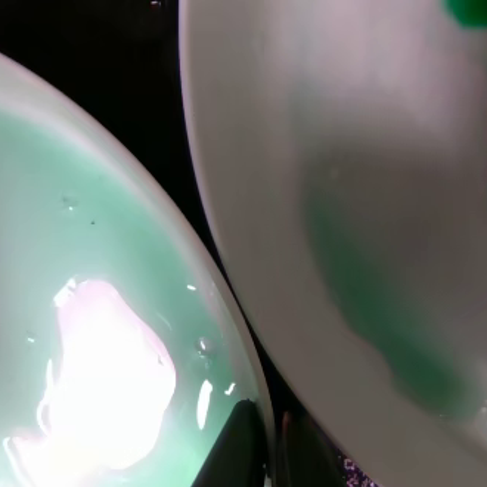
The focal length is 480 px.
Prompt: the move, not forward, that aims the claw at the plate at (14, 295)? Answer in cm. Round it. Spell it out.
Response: five centimetres left / two centimetres up

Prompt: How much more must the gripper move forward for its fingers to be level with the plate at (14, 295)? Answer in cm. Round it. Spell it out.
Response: two centimetres

